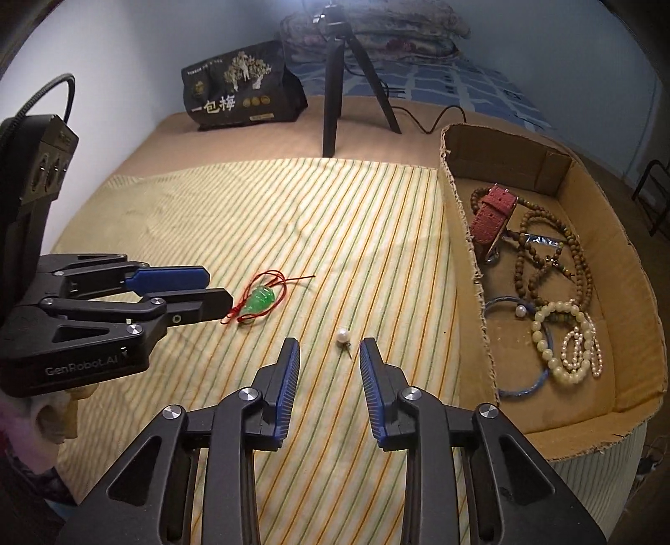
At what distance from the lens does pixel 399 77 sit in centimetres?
55.3

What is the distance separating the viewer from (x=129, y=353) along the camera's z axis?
0.239ft

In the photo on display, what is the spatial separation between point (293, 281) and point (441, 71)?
0.933m

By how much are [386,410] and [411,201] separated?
0.644 feet

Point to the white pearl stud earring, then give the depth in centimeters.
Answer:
(343, 336), 15.8 centimeters

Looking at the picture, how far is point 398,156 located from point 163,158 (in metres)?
0.418

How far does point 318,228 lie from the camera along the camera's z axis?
21.6 cm

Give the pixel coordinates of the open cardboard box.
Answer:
(623, 268)

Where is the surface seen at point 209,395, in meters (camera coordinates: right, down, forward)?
(-0.081, 0.079, 0.148)

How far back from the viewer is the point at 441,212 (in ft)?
0.696

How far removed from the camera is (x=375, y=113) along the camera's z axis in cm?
35.6

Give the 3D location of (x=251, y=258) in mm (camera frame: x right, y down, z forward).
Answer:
(-64, -17, 208)

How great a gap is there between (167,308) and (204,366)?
0.069 metres

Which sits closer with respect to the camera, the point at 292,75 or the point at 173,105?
the point at 292,75

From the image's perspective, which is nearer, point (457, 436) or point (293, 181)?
point (457, 436)

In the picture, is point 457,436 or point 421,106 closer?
point 457,436

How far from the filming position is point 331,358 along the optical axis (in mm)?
155

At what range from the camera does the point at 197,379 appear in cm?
15.5

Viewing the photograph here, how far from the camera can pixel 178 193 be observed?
11.32 inches
